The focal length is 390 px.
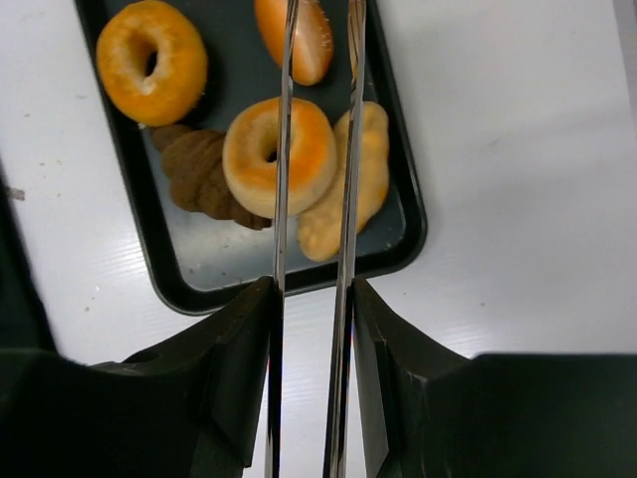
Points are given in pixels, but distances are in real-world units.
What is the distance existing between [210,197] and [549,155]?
280 mm

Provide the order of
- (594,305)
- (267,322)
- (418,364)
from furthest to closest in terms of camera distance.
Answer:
(594,305)
(267,322)
(418,364)

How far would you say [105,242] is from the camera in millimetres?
361

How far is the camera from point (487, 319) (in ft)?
1.113

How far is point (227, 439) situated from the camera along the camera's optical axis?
8.4 cm

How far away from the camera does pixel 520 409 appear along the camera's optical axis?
31mm

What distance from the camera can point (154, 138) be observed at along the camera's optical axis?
32.2cm

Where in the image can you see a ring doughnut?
[151, 60]

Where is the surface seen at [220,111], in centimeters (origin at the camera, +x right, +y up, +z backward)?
(-9.3, 10.9, -33.9)

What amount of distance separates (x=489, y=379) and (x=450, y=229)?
315mm

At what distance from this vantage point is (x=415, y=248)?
318 millimetres

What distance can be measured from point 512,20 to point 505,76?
0.044 meters

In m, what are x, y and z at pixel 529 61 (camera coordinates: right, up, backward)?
(0.165, 0.144, -0.317)

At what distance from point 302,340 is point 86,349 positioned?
21.1 cm

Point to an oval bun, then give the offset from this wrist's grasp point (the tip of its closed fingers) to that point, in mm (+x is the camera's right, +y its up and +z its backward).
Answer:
[317, 45], offset (-2, 161, -140)

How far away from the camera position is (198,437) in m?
0.067

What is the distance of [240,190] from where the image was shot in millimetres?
271

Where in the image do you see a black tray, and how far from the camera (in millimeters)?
[229,261], 352 millimeters

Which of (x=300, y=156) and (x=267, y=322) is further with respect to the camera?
(x=300, y=156)

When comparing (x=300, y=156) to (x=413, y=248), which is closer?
(x=300, y=156)
